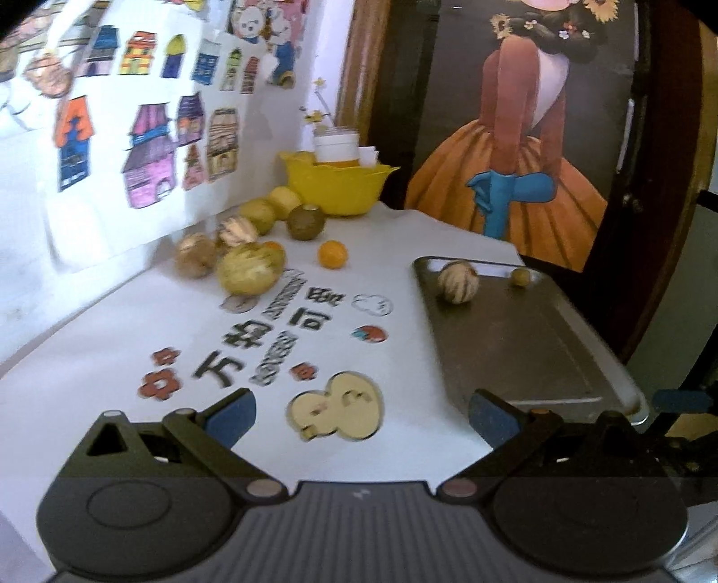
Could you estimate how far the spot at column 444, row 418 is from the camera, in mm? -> 218
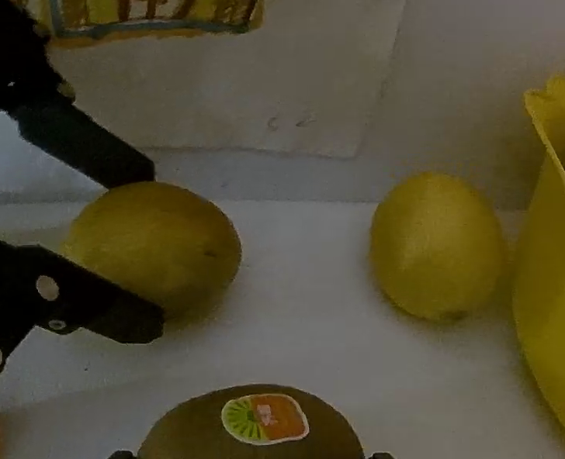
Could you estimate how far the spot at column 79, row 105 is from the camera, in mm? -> 215
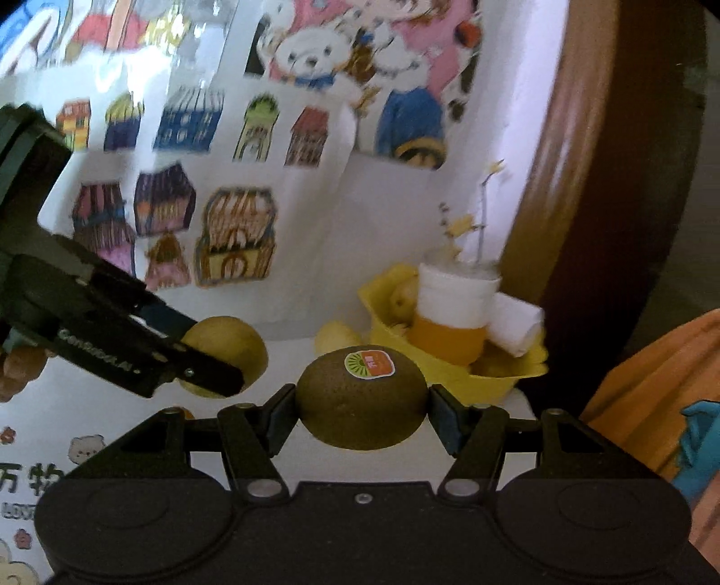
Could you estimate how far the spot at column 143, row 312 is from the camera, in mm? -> 191
